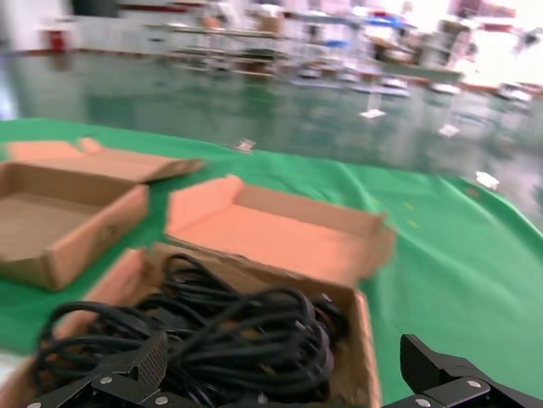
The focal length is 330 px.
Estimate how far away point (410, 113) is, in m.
4.137
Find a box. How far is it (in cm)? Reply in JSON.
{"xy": [294, 234], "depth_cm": 47.5}
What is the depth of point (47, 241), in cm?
43.3
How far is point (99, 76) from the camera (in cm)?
500.1
